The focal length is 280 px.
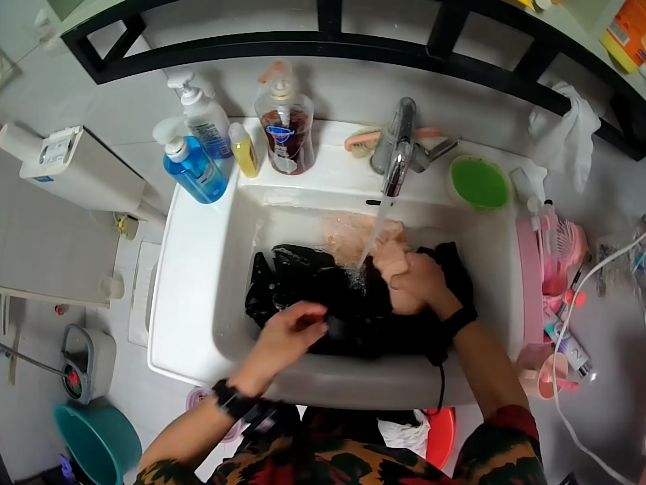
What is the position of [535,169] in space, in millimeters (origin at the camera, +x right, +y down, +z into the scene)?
(492, -168, 497)

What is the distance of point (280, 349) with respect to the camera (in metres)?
0.31

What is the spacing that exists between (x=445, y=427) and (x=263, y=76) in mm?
996

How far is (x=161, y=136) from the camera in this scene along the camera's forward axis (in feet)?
1.02

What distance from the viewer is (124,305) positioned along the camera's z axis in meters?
1.24

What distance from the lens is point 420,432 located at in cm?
72.2

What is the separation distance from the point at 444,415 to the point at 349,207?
734mm

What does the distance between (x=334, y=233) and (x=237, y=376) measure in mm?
356

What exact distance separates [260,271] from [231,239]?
0.289ft

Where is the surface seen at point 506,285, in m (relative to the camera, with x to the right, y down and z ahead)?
(0.359, 0.084, 0.464)

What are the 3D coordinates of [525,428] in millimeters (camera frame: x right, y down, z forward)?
(235, 216, 208)

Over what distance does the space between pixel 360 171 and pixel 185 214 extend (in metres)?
0.34

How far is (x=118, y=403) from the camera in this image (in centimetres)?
105.4

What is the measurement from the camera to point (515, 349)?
422 millimetres

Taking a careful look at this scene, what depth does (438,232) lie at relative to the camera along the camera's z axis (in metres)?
0.59

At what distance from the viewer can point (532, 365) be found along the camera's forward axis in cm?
35.7

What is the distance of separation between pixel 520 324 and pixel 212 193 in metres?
0.62

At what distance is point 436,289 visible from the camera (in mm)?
403
